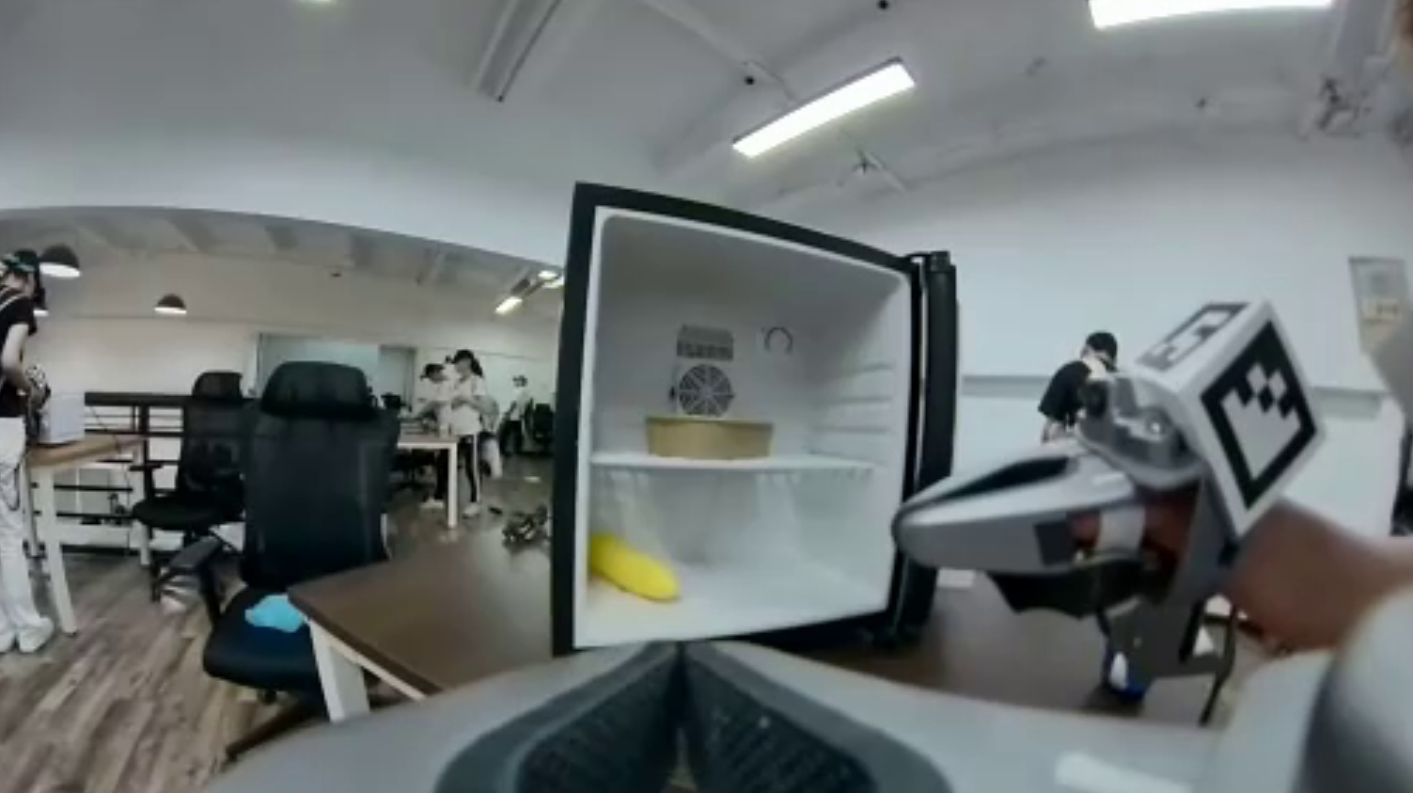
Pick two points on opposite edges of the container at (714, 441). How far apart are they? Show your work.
Physical size: about 15.2 cm
Edges: (647, 437), (771, 437)
Size in the image = 771 - 647 = 124 px
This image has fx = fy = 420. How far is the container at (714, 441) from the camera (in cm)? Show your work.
Distance from the camera = focal length * physical size / size in the image = 420 * 15.2 / 124 = 51.5 cm
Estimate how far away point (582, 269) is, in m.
0.37
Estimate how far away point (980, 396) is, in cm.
274.6
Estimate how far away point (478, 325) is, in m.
4.86
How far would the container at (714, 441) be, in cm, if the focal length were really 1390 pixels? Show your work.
Distance from the camera = focal length * physical size / size in the image = 1390 * 15.2 / 124 = 170.4 cm
